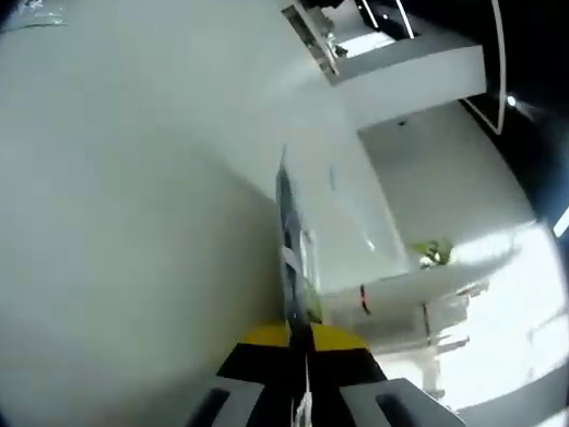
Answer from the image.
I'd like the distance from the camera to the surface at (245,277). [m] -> 0.127 m
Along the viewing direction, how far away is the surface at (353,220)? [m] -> 0.392 m
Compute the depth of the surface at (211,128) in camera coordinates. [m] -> 0.138 m
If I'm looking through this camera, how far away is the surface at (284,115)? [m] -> 0.259 m
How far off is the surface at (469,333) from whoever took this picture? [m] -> 1.461 m
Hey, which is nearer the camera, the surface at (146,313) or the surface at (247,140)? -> the surface at (146,313)
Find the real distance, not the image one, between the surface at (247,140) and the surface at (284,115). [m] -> 0.109 m
